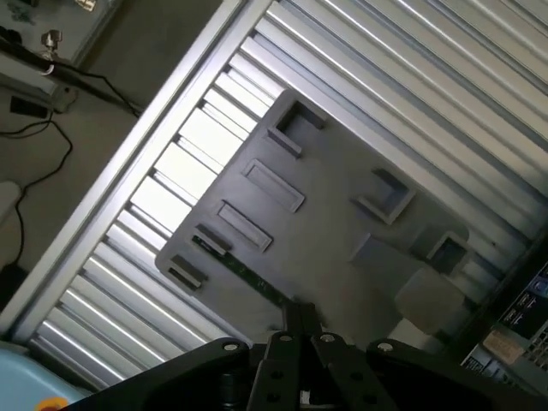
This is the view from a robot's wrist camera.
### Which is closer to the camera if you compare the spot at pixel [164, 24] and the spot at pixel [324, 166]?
the spot at pixel [324, 166]

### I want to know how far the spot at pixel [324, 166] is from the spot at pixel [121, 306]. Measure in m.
0.24 m

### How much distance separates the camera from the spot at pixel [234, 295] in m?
0.31 m

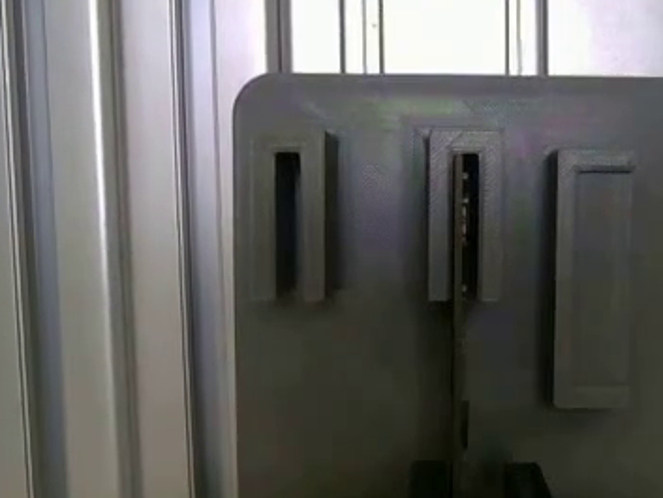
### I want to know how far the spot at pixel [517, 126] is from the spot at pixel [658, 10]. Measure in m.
0.05 m

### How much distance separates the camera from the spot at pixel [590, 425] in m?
0.17 m

